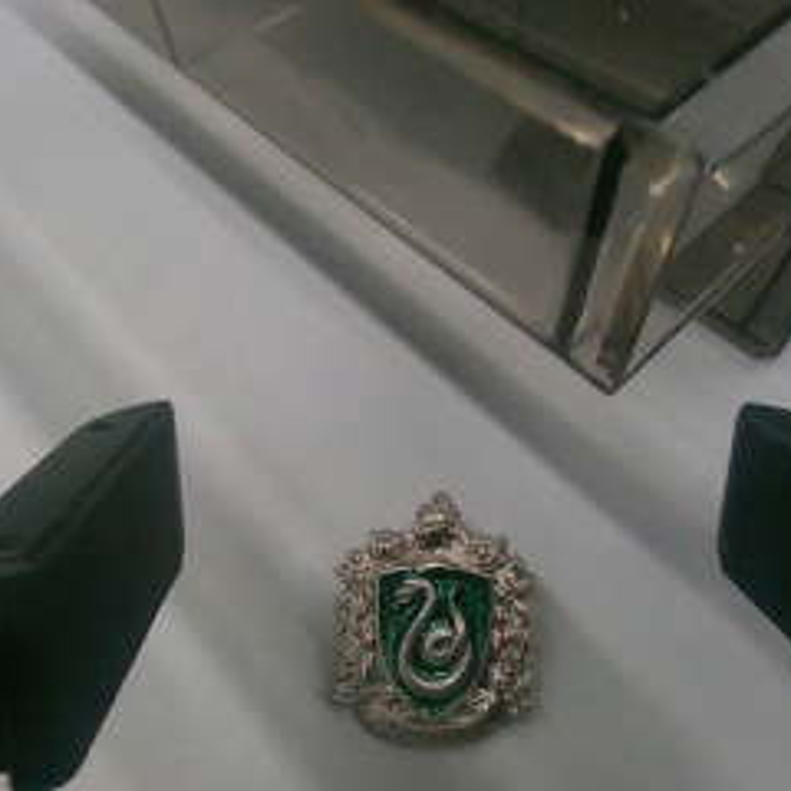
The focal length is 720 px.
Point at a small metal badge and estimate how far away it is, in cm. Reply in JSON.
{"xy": [433, 683], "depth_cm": 11.4}
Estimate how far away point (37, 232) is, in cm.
18.4
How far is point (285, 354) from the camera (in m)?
0.161
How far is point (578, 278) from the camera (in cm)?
6.5
